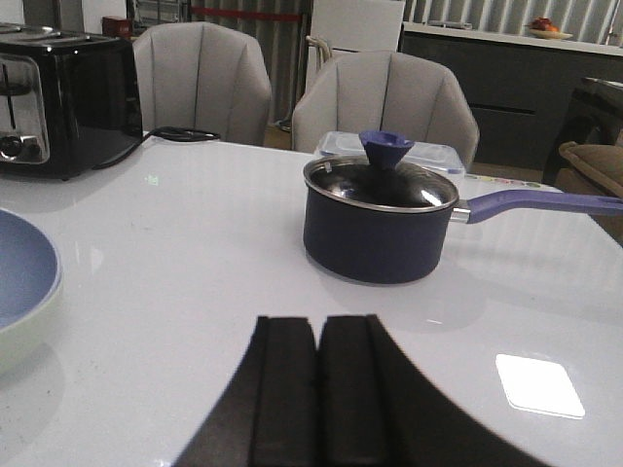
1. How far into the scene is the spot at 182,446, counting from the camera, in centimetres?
The depth is 30.5 cm.
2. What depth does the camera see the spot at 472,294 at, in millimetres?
The camera is 511 mm from the spot at 472,294.
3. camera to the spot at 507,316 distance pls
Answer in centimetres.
Around 47.8 cm.
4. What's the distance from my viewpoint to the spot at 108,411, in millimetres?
The camera is 324 mm from the spot at 108,411.
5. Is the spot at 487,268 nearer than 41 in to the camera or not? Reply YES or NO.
YES
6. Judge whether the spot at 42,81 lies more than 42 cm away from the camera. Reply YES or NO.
YES
